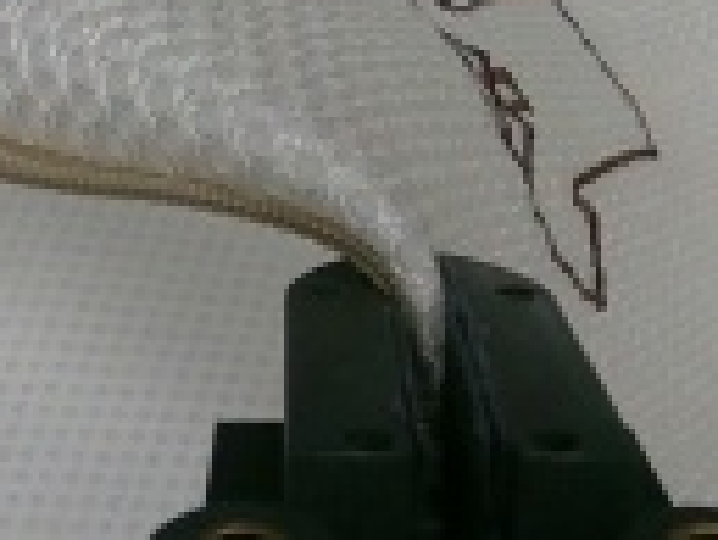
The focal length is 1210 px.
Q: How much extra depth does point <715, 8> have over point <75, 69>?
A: 15.0 cm.
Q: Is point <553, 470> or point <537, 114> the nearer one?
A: Point <553, 470>.
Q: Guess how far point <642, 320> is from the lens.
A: 22.9 cm.
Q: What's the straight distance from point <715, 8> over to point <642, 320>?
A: 8.3 cm.
